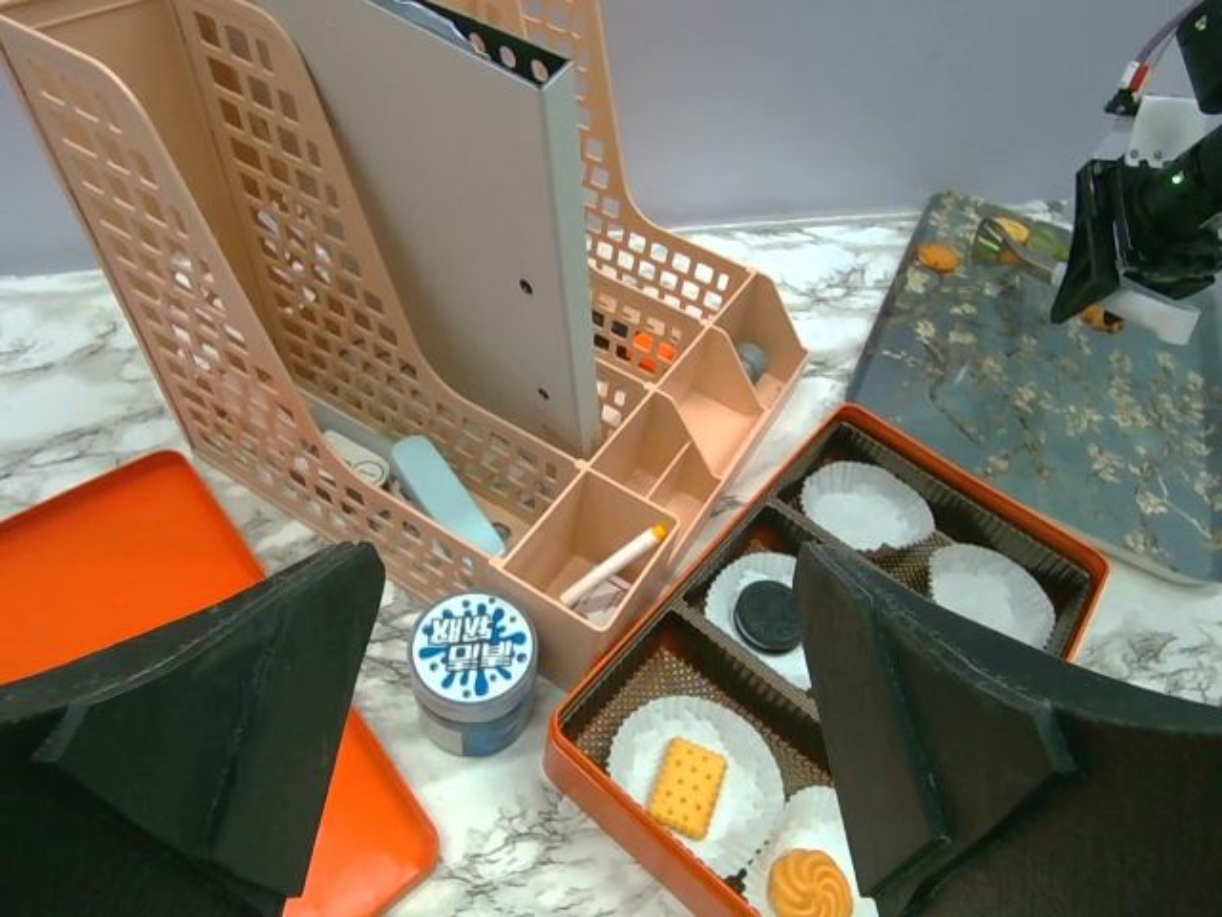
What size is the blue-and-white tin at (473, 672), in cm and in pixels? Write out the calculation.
Real size ~ 8.5 cm
Opposite edges: (473, 593), (473, 755)
Size in pixels = 755 - 593 = 162 px
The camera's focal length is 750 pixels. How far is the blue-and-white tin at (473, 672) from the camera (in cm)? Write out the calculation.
Distance = focal length * real size / size in pixels = 750 * 8.5 / 162 = 39.4 cm
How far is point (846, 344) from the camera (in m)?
0.67
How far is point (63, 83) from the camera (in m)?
0.30
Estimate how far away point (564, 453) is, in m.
0.43
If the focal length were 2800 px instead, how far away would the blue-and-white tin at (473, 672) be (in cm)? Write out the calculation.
Distance = focal length * real size / size in pixels = 2800 * 8.5 / 162 = 146.9 cm
